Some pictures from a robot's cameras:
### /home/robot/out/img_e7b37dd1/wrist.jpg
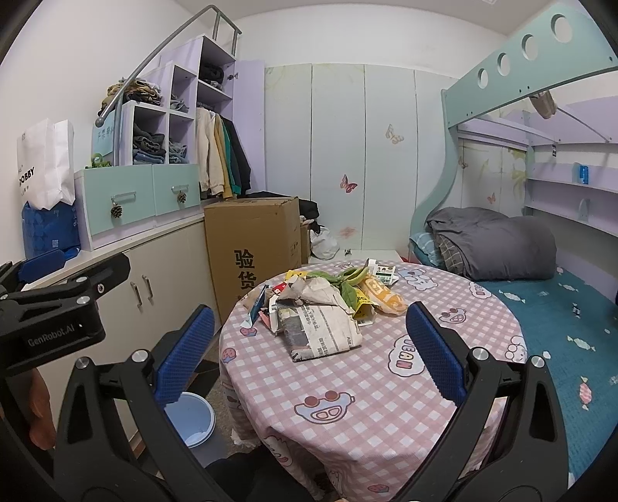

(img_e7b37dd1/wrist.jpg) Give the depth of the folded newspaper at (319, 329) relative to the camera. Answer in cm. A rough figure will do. 33
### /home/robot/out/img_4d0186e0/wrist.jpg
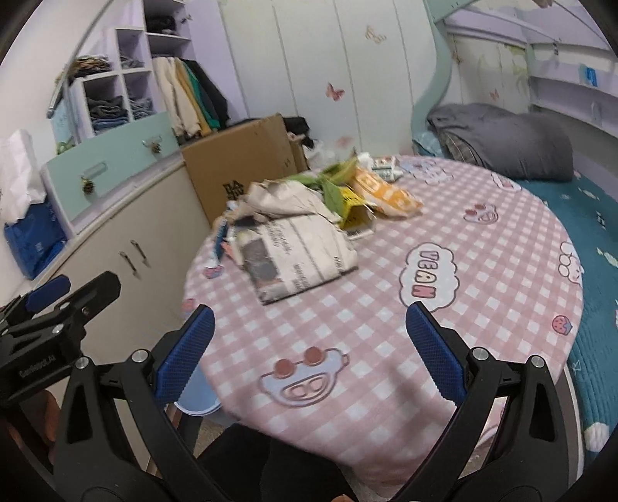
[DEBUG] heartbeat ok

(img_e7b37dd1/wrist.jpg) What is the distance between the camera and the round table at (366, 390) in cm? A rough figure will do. 24
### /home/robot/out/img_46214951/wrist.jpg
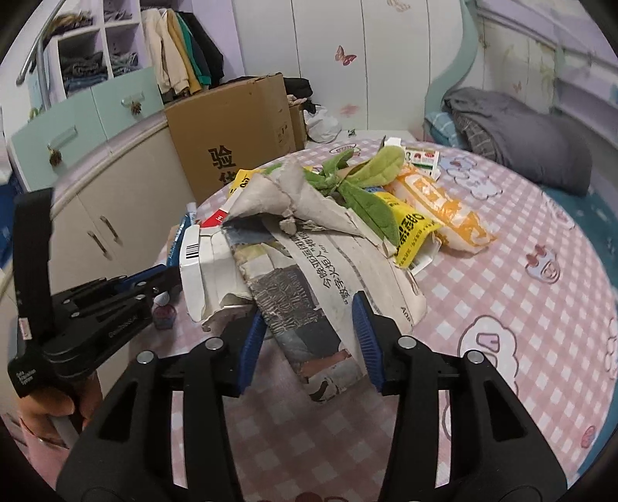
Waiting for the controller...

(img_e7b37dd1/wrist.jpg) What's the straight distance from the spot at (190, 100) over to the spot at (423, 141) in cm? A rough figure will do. 159
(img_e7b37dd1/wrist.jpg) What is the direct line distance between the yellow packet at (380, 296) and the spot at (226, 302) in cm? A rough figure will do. 106
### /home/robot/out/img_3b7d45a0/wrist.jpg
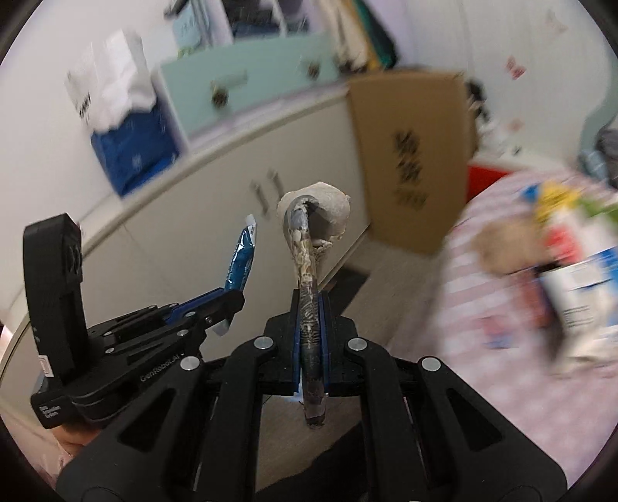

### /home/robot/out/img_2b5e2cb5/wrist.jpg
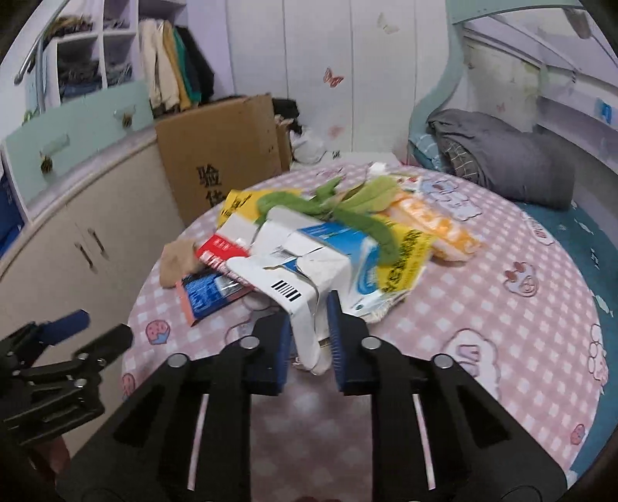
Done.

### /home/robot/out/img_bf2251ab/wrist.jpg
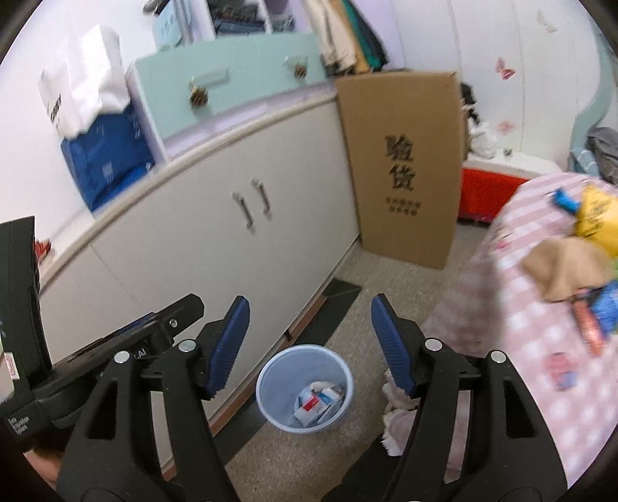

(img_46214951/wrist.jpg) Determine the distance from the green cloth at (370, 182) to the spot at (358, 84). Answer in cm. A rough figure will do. 134
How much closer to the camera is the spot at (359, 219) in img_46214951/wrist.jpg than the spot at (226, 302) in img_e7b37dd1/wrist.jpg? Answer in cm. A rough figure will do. 108
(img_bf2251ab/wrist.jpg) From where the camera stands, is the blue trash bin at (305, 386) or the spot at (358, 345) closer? blue trash bin at (305, 386)
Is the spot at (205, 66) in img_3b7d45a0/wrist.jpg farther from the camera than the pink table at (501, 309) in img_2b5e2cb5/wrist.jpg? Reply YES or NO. YES
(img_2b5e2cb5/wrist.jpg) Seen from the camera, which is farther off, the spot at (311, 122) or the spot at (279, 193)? spot at (311, 122)
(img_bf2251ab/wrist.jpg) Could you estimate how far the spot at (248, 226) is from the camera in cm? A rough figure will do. 62
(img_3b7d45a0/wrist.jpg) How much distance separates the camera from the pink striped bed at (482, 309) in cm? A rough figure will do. 15
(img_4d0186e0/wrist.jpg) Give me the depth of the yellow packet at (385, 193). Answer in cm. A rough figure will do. 29
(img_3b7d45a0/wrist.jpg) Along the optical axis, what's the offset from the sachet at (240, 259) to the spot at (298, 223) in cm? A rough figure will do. -4
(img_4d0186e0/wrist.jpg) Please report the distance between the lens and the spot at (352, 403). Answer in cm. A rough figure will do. 13
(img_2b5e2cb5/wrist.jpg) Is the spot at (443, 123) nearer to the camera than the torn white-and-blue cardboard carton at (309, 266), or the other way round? torn white-and-blue cardboard carton at (309, 266)
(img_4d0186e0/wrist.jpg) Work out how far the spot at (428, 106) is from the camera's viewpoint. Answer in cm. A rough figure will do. 126
